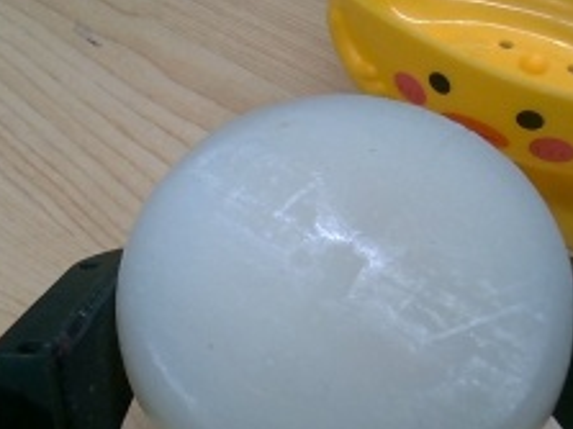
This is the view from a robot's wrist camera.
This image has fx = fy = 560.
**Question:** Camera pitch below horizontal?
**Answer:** 55°

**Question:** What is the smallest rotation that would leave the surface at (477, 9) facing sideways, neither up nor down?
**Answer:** 46°

